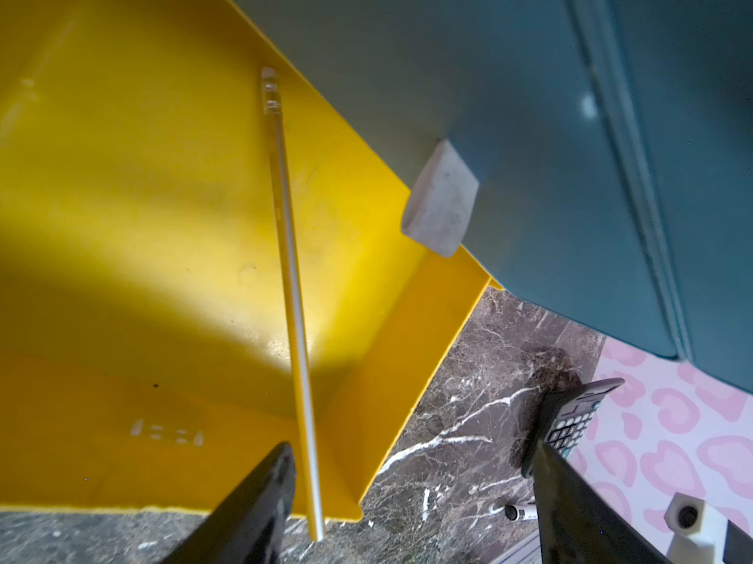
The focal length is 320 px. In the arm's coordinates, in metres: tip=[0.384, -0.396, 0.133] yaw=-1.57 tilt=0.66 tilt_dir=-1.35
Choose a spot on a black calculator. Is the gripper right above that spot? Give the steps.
Black calculator: pixel (566, 410)
Where the gripper would land: (293, 322)
Gap right in the image ≈ 0.288 m
Gap up in the image ≈ -0.181 m
Image right, in the arm's axes = (cos(yaw), sin(yaw)) = (cos(-1.57), sin(-1.57)) = (0.001, -1.000)
Image up, in the arm's axes = (-sin(yaw), cos(yaw)) = (1.000, 0.001)
Move = gap right × image right + gap up × image up = 0.288 × (0.001, -1.000) + (-0.181) × (1.000, 0.001) = (-0.181, -0.288) m
New position = tip + move = (0.384, -0.396) + (-0.181, -0.288) = (0.203, -0.684) m
Length of the move = √((-0.181)² + (-0.288)²) = 0.340 m
Lined up (within 0.02 m)? 0.340 ≥ 0.02, so no
